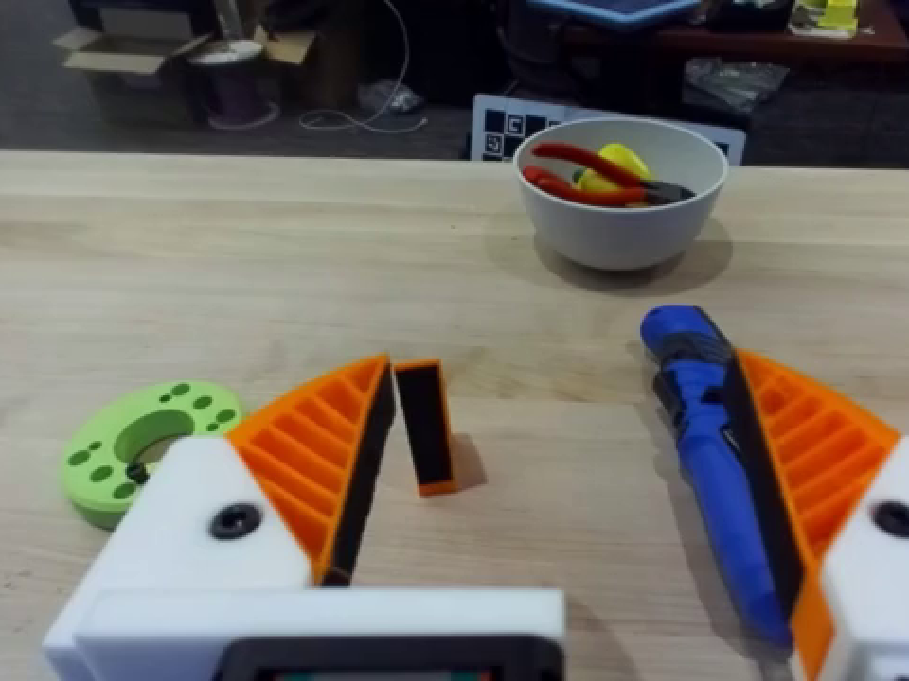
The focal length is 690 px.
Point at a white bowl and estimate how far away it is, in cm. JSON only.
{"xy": [610, 237], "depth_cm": 45.0}
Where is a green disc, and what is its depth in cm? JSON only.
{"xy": [186, 407], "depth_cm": 37.3}
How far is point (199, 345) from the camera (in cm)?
44.6
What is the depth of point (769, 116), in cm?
302.0
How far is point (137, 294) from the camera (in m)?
0.490
